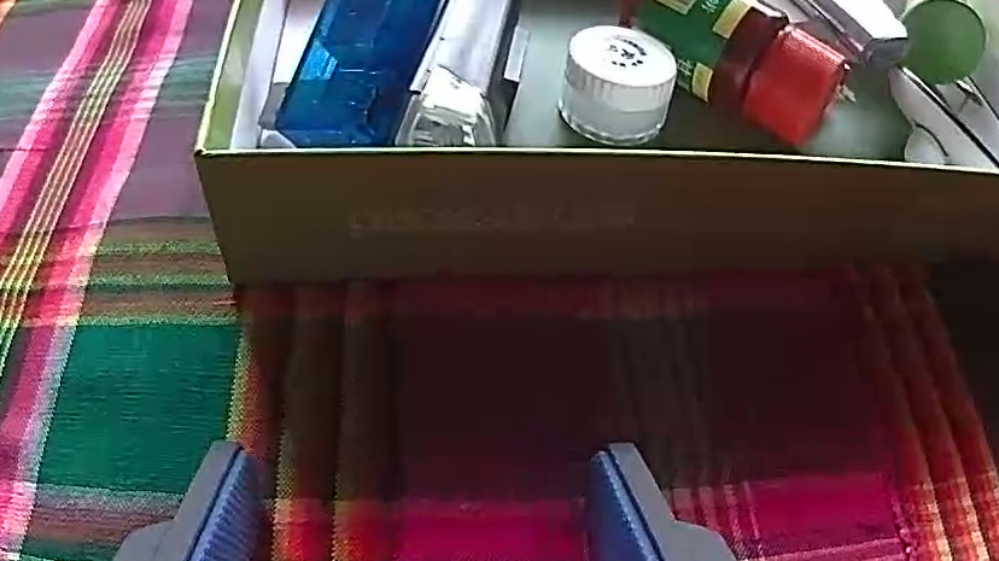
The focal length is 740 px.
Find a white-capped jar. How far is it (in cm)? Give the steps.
Location: (615, 85)
Edges: (563, 78), (672, 95)
Span in the image = √((672 − 563)² + (95 − 78)²) = 110 px
Real span ≈ 2.6 cm
Depth = focal length × real span ÷ span in the image = 740 × 2.6 ÷ 110 = 17.5 cm
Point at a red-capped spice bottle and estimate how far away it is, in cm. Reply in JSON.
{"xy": [740, 42], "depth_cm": 16.3}
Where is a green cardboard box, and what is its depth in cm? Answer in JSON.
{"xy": [661, 205], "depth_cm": 13.3}
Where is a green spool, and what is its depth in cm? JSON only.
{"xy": [941, 33], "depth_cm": 18.5}
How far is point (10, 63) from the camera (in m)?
0.209
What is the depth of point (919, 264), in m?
0.150
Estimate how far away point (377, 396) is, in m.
0.136
